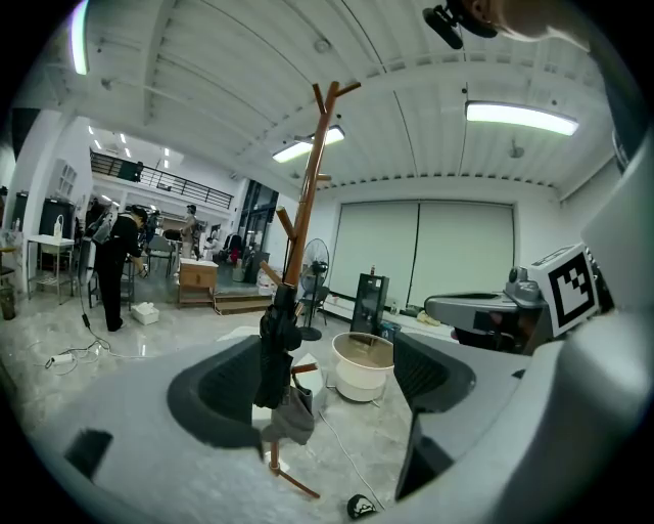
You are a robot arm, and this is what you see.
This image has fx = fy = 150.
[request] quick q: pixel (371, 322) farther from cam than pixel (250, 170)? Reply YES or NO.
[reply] NO.
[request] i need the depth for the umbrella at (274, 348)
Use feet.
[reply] 0.9 ft.
